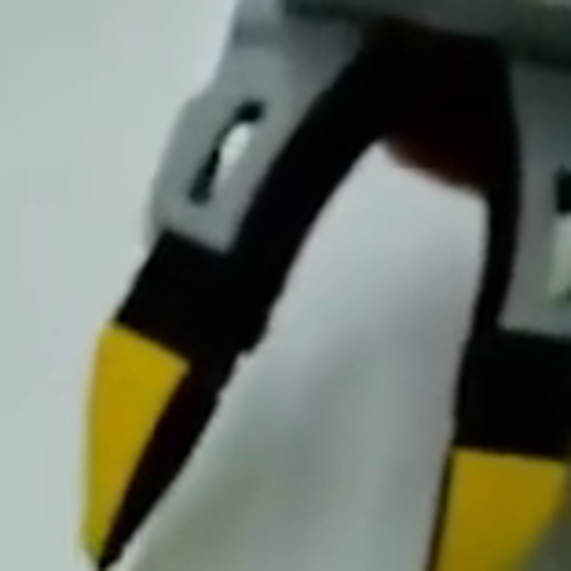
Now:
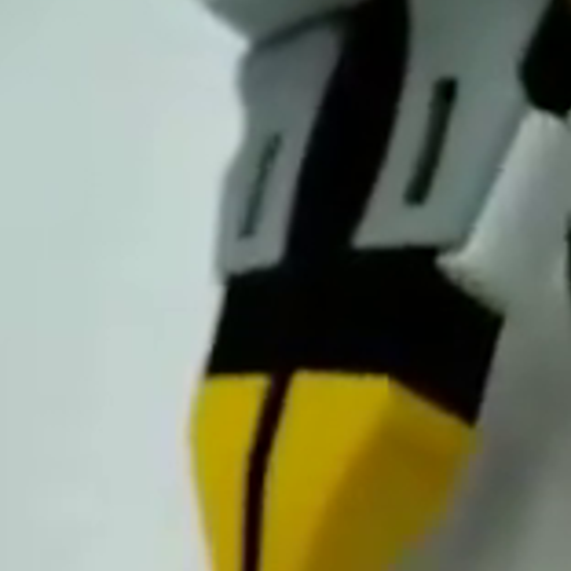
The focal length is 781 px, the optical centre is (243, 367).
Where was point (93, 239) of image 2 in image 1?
[86, 225]
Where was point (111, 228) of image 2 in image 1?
[105, 217]
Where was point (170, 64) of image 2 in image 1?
[170, 65]
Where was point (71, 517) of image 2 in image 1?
[52, 483]
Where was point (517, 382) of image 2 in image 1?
hidden
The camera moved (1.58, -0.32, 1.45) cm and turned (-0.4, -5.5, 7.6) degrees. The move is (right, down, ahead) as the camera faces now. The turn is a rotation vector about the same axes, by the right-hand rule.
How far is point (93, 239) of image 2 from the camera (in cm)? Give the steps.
In image 1: (86, 225)
Lens distortion: small
Without the rotation = (86, 225) rotated by (0.4, 5.5, -7.6) degrees = (145, 238)
Shift in x = 145 - 93 = 52 px
Pixels from centre = 145 - 243 = -98 px
Depth = (focal length * move right - pixels from centre * move ahead) / shift = (781 * 1.58 - (-98) * 1.45) / 52 = (1233.98 - (-142.1)) / 52 = 1376.08 / 52 = 26.5 cm
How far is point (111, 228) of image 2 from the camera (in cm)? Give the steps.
In image 1: (105, 217)
Lens distortion: small
Without the rotation = (105, 217) rotated by (0.4, 5.5, -7.6) degrees = (162, 228)
Shift in x = 162 - 111 = 51 px
Pixels from centre = 162 - 243 = -81 px
Depth = (focal length * move right - pixels from centre * move ahead) / shift = (781 * 1.58 - (-81) * 1.45) / 51 = (1233.98 - (-117.45)) / 51 = 1351.43 / 51 = 26.5 cm
